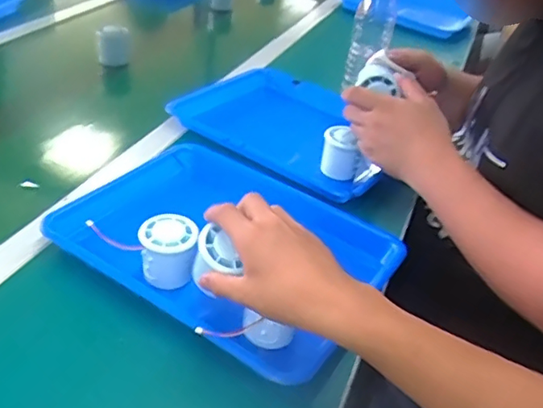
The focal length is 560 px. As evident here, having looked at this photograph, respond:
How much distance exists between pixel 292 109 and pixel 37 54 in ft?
2.767

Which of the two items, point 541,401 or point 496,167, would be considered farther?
point 496,167

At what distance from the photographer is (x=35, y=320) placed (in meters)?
0.507

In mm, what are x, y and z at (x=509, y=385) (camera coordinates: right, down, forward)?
(163, 124, 382)

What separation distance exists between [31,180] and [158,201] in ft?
0.542

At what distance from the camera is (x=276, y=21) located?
1751 millimetres

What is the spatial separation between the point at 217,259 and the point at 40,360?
0.174 meters

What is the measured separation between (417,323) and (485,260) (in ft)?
0.629

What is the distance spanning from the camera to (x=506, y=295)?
22.18 inches

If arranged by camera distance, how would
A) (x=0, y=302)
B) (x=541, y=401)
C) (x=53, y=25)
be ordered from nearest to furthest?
(x=541, y=401), (x=0, y=302), (x=53, y=25)

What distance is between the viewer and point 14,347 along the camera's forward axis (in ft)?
1.595

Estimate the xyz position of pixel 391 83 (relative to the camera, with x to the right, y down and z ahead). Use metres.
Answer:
(0.148, -0.149, 0.689)

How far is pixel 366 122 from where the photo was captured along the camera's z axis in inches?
26.05

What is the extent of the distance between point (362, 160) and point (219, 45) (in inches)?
49.24

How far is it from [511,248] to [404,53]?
0.323 metres

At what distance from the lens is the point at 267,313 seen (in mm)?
434

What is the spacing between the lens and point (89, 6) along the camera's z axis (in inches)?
56.43

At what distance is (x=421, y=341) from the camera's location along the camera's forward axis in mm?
398

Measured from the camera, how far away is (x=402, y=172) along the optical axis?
0.639 meters

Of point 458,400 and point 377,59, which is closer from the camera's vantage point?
point 458,400

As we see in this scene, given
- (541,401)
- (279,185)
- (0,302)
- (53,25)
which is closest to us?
(541,401)

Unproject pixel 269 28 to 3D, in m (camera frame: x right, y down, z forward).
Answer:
(-0.006, -0.552, 1.761)

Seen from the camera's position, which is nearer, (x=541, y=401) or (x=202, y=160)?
(x=541, y=401)
